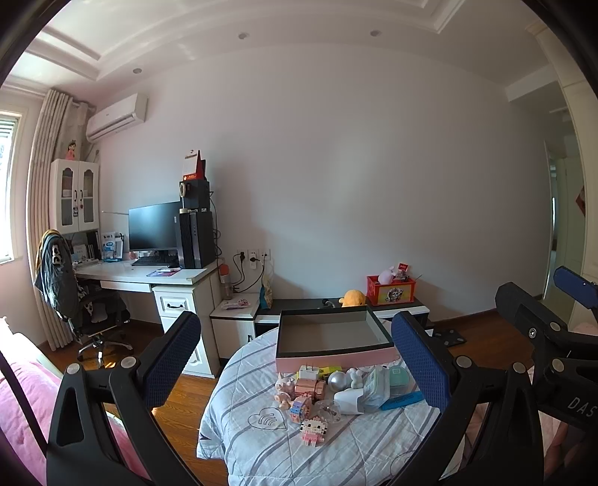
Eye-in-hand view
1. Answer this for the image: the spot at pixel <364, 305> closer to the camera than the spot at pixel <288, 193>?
yes
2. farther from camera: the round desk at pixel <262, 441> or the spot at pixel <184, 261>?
the spot at pixel <184, 261>
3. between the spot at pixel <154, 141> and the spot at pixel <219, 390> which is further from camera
the spot at pixel <154, 141>
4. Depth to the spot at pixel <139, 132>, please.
1.63 m
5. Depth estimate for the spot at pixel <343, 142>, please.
1.59 m
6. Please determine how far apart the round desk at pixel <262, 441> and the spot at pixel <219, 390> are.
0.17 m
